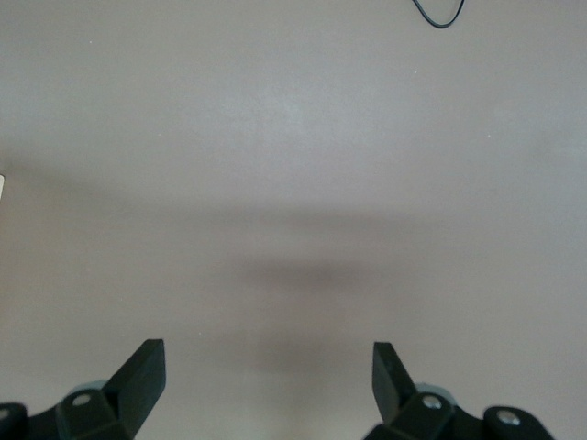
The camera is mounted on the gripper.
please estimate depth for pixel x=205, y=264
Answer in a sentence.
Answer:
The depth of pixel x=205, y=264 is 58.3 centimetres.
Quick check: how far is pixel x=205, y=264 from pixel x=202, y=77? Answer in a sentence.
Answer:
The Euclidean distance from pixel x=205, y=264 to pixel x=202, y=77 measures 28.4 centimetres.
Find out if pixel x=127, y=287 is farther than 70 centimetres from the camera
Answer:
no
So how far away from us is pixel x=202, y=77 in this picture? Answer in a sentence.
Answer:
The distance between the lens and pixel x=202, y=77 is 53.1 centimetres.
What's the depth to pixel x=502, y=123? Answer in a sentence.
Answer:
The picture puts pixel x=502, y=123 at a depth of 54.7 centimetres.
